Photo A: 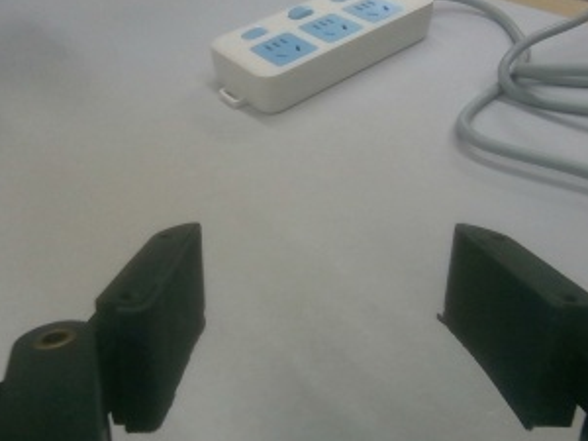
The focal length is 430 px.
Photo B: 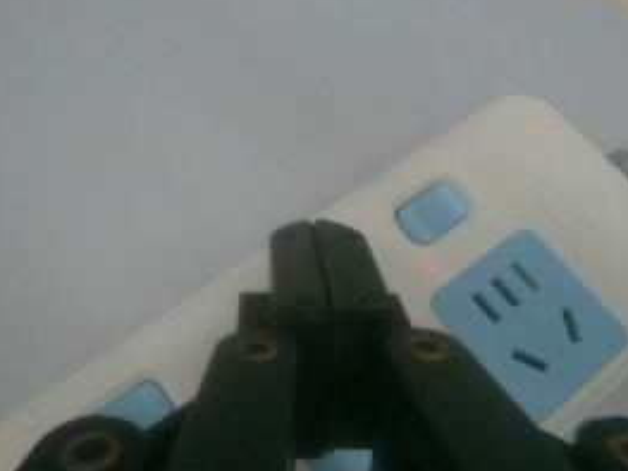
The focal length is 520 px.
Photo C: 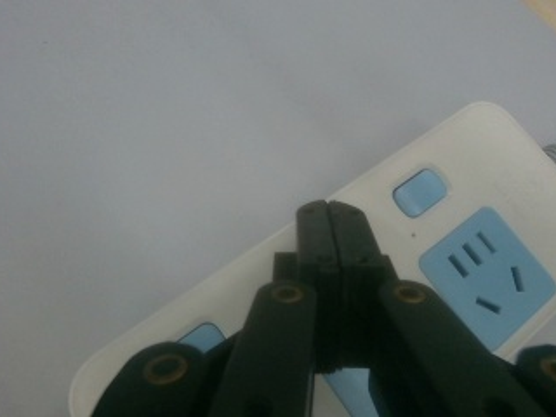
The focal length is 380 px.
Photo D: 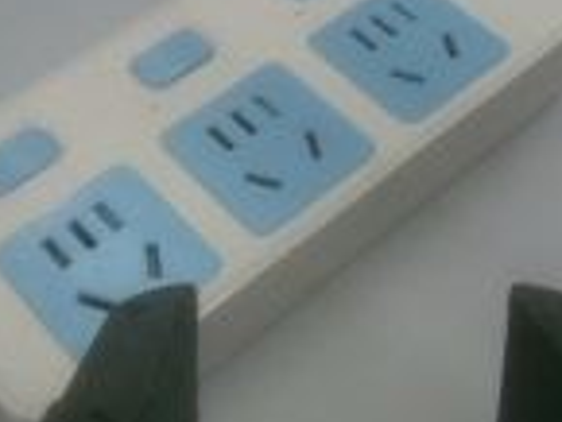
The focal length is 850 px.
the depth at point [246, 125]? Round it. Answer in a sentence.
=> It's 7 inches away.
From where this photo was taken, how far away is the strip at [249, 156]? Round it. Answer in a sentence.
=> It's about 7 inches away.
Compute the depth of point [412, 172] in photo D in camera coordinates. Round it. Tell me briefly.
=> About 7 inches from the camera.
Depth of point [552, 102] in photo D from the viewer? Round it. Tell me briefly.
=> Approximately 9 inches.
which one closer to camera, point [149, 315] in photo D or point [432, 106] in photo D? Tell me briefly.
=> Looks like point [149, 315] in photo D.
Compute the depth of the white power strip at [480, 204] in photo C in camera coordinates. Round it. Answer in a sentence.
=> The depth is 5 inches.
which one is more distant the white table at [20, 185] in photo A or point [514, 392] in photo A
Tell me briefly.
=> Farther: the white table at [20, 185] in photo A
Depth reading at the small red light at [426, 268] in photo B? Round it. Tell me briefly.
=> Roughly 5 inches from the viewpoint.
